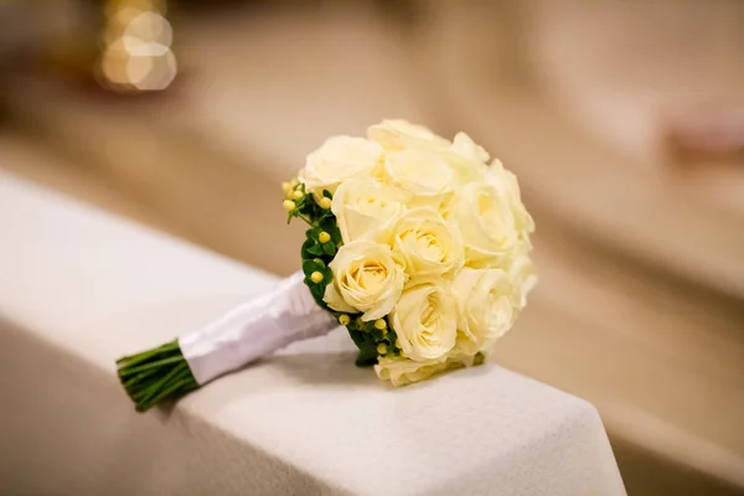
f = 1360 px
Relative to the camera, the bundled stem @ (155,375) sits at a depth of 106.8 centimeters.
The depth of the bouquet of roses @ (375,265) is 99.5 centimeters.
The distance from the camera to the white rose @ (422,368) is 104.0 centimeters.
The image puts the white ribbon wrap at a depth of 107.0 centimeters.
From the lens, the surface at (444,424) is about 99.6 centimeters away.
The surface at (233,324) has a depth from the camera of 107.4 centimeters.
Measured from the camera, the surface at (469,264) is 103.2 centimeters away.
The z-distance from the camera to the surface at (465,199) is 102.3 centimeters.
